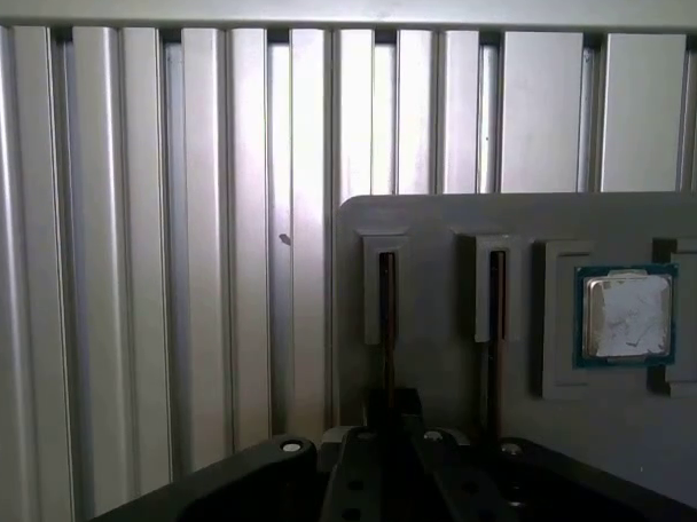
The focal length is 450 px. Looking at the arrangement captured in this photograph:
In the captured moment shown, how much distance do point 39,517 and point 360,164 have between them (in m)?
0.188

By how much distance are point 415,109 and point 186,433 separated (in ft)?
0.503

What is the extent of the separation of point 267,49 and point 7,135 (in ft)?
0.333

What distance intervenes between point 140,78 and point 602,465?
0.751ft

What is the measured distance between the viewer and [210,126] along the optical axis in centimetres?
16.8

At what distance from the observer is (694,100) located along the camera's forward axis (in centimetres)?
17.2

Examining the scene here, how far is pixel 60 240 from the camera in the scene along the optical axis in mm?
170

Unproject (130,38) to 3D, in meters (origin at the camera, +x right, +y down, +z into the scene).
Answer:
(-0.080, -0.082, 0.165)

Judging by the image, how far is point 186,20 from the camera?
164mm

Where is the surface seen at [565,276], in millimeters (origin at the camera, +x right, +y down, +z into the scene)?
(77, 5, 159)

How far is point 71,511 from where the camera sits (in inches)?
6.97

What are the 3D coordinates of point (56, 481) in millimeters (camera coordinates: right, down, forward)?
(-115, 87, 176)

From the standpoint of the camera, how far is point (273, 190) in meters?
0.171

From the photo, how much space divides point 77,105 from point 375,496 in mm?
169

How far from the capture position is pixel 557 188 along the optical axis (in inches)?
6.71

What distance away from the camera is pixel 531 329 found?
0.166m

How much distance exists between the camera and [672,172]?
6.73 inches

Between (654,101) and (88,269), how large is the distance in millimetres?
224
